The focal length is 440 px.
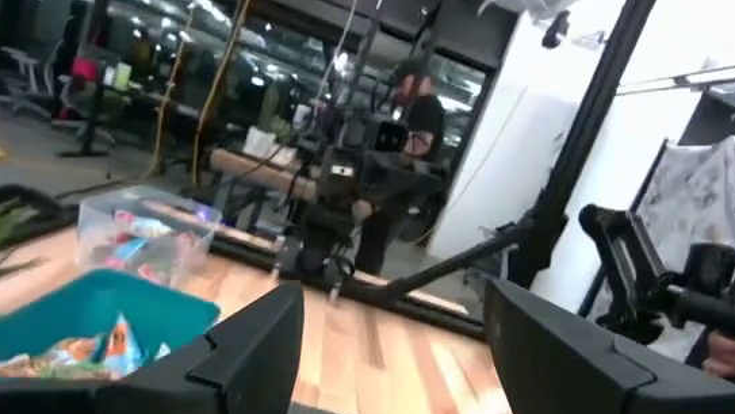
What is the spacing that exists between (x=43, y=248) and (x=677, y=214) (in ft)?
10.175

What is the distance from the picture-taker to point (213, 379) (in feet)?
0.192

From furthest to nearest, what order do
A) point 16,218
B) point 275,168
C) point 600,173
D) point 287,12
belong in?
1. point 287,12
2. point 600,173
3. point 275,168
4. point 16,218

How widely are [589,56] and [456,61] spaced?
4.098 feet

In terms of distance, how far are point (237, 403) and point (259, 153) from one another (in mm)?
2357

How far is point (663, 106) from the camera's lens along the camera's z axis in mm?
3516

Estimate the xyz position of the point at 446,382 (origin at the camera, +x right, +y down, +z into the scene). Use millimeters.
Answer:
(108, 242, 596)

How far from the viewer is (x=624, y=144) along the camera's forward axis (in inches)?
138.14

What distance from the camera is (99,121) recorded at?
13.910 ft

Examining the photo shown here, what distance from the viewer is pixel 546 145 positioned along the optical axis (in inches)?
169.66

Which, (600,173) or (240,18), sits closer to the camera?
(600,173)

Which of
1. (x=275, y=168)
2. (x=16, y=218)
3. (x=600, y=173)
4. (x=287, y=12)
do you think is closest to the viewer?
(x=16, y=218)

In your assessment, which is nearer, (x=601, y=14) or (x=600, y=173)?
(x=600, y=173)

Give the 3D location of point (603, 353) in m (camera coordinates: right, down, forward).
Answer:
(0.037, 0.023, 0.068)

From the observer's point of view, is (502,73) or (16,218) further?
(502,73)

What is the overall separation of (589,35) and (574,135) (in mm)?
4175

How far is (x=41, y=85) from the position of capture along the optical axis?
422.6cm

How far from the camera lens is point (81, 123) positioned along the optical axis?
14.165ft

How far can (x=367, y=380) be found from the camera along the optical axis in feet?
1.721

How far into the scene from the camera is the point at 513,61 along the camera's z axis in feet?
14.202

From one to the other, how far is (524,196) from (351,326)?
4018 mm

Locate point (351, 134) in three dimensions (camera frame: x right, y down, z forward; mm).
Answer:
(-23, -102, 623)

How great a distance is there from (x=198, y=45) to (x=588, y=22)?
3.708 meters
